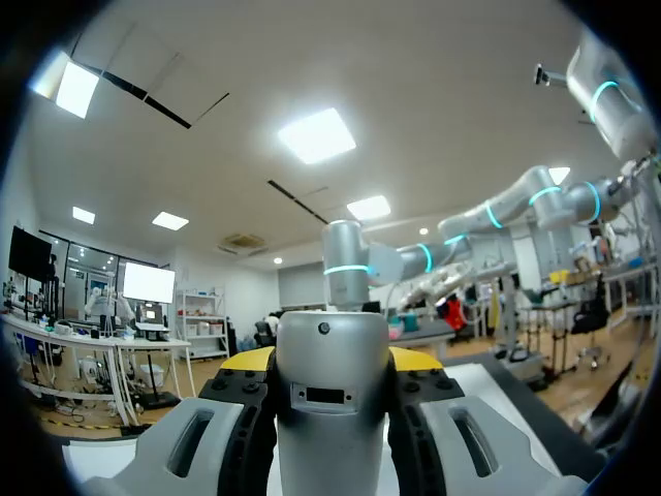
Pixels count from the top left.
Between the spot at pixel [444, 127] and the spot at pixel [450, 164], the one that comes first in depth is the spot at pixel [444, 127].
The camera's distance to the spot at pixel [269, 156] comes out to 2.15 m.
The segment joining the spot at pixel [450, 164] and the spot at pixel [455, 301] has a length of 2.71 m.
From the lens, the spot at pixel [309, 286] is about 5.42 m away.
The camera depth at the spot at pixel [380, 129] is 1.91 m.
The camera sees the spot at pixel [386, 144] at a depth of 2.12 m.
